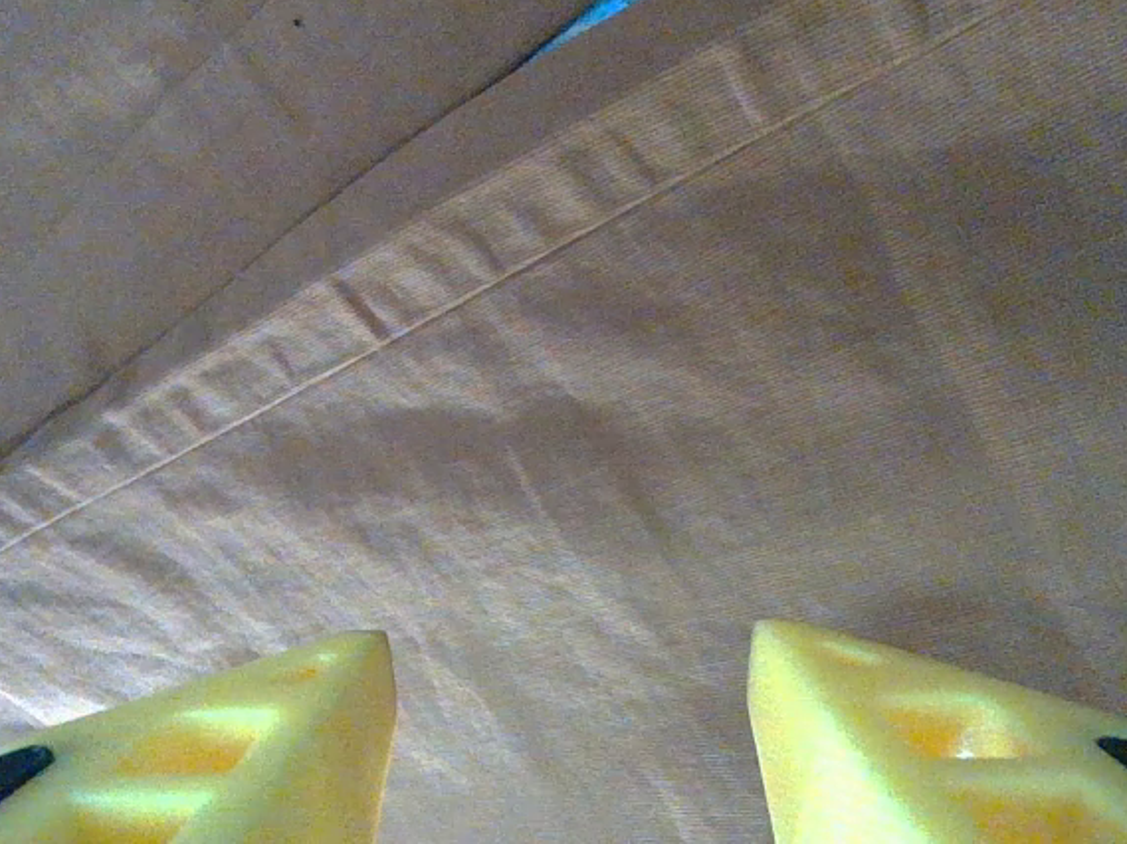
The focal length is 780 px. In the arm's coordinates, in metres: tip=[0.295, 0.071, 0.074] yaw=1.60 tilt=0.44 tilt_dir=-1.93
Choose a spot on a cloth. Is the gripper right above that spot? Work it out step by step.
Cloth: at (795, 323)
Going straight down, the gripper lands at: (692, 477)
Error right in the image ≈ 0.017 m
Error up in the image ≈ 0.031 m
Image right, in the arm's axes = (cos(yaw), sin(yaw)) = (cos(1.60), sin(1.60)) = (-0.029, 1.000)
Image up, in the arm's axes = (-sin(yaw), cos(yaw)) = (-1.000, -0.029)
Move = error right · image right + error up · image up = 0.017 · (-0.029, 1.000) + 0.031 · (-1.000, -0.029) = (-0.031, 0.016) m
Goal = tip + move = (0.295, 0.071) + (-0.031, 0.016) = (0.264, 0.087) m
Length of the move = √((-0.031)² + 0.016²) = 0.035 m
Lined up (within 0.02 m)? 0.035 ≥ 0.02, so no
